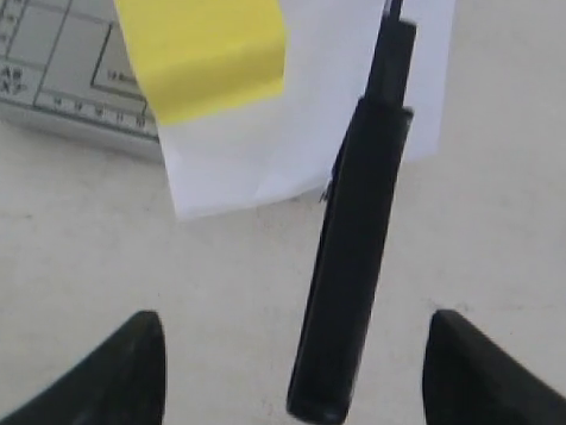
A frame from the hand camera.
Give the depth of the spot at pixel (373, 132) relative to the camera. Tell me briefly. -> I'd estimate 0.179 meters.
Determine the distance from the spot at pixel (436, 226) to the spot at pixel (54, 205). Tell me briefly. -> Looks like 0.205 meters.
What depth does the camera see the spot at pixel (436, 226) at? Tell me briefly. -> Somewhere near 0.315 meters.
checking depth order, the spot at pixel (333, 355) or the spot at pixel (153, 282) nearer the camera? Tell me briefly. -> The closer one is the spot at pixel (333, 355).
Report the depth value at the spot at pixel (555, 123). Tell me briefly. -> The spot at pixel (555, 123) sits about 0.325 meters away.
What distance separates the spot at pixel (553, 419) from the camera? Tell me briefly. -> Estimated at 0.079 meters.
